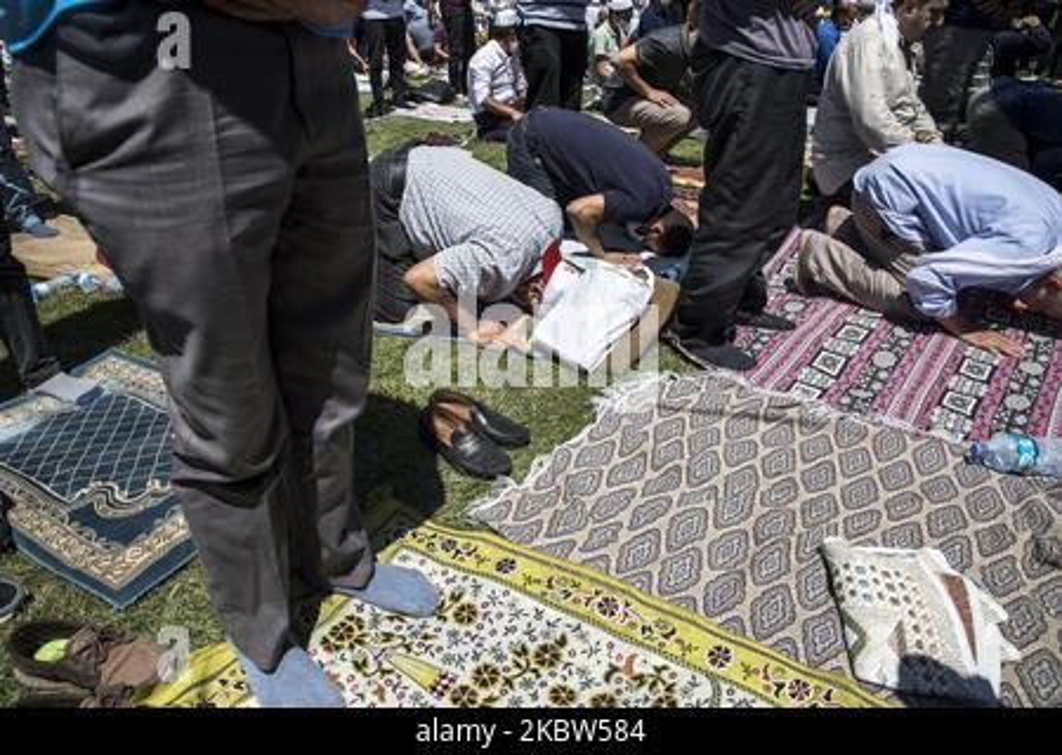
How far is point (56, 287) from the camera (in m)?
3.906
